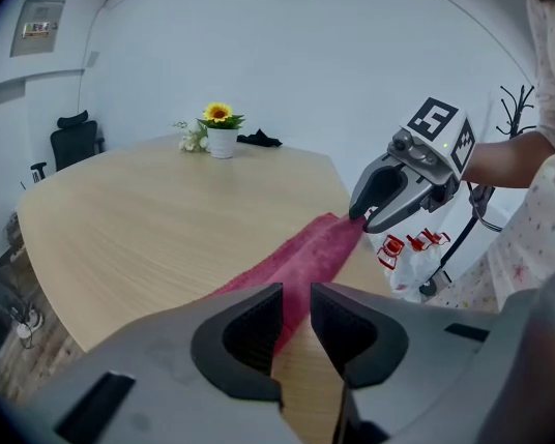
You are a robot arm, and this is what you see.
> If you stretched a string from the potted sunflower near (x=221, y=135) straight to the spot at (x=183, y=123), how long would it be?
~9.1 inches
> Does the spot at (x=275, y=207) or the potted sunflower near (x=221, y=135) sit farther from the camera?
The potted sunflower near (x=221, y=135)
> From the camera's point of view, is the spot at (x=183, y=123) or the spot at (x=296, y=232) farther away?
The spot at (x=183, y=123)
